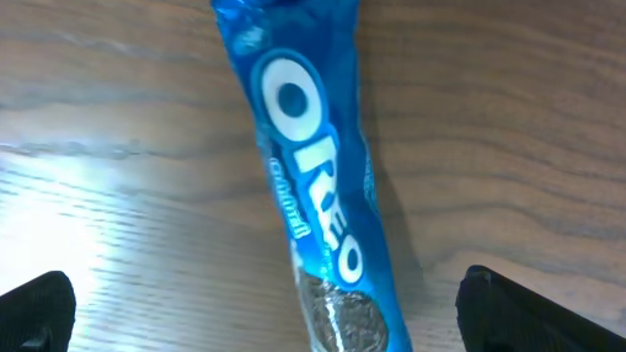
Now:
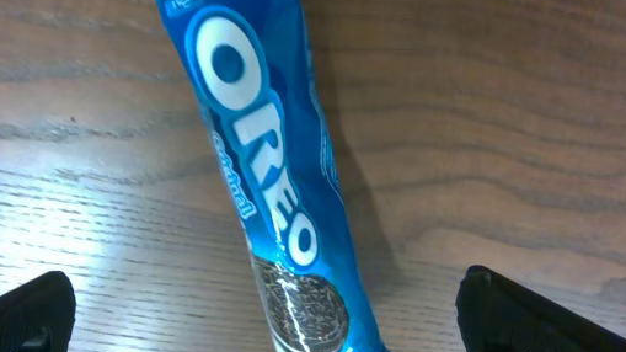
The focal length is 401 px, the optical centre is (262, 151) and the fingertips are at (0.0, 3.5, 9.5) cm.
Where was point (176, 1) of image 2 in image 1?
[245, 42]
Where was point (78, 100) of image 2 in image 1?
[140, 123]
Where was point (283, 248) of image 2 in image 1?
[333, 266]
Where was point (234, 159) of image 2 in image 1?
[292, 184]
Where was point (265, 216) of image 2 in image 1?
[317, 236]
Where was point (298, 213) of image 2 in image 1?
[347, 235]
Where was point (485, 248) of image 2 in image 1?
[510, 270]
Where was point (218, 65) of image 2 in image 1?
[282, 101]
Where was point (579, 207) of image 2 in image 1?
[601, 236]
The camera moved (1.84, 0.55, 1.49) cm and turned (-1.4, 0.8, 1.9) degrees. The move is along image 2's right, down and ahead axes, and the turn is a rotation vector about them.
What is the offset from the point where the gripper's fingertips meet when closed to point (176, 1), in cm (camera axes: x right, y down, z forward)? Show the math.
Same point in image 1: (245, 42)
Lens distortion: small
With the camera's turn undone = (245, 42) rotated by (1.4, -0.8, -1.9) degrees = (235, 32)
Shift in x = 235 - 176 = 59 px
Pixels from centre = 235 - 262 = -27 px
Depth = (focal length × move right - pixels from centre × move ahead) / shift = (401 × 1.84 - (-27) × 1.49) / 59 = (737.84 - (-40.23)) / 59 = 778.07 / 59 = 13.2 cm
Right of the camera = (x - centre x) × depth / focal length = (176 - 262) × 13.2 / 401 = -2.8 cm
Down from the camera = (y - centre y) × depth / focal length = (1 - 151) × 13.2 / 401 = -4.9 cm
Offset = (right, down, depth) - fingertips = (-2.8, -4.9, 13.2) - (0.0, 3.5, 9.5) = (-2.8, -8.4, 3.7) cm
If I closed now, would that point be between the fingertips? no
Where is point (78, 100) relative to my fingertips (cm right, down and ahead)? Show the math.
Same point in image 1: (140, 123)
Lens distortion: small
With the camera's turn undone = (140, 123) rotated by (1.4, -0.8, -1.9) degrees = (133, 117)
Shift in x = 133 - 78 = 55 px
Pixels from centre = 133 - 262 = -129 px
Depth = (focal length × move right - pixels from centre × move ahead) / shift = (401 × 1.84 - (-129) × 1.49) / 55 = (737.84 - (-192.21)) / 55 = 930.05 / 55 = 16.9 cm
Right of the camera = (x - centre x) × depth / focal length = (78 - 262) × 16.9 / 401 = -7.8 cm
Down from the camera = (y - centre y) × depth / focal length = (100 - 151) × 16.9 / 401 = -2.1 cm
Offset = (right, down, depth) - fingertips = (-7.8, -2.1, 16.9) - (0.0, 3.5, 9.5) = (-7.8, -5.6, 7.4) cm
If I closed now, would that point be between the fingertips? no
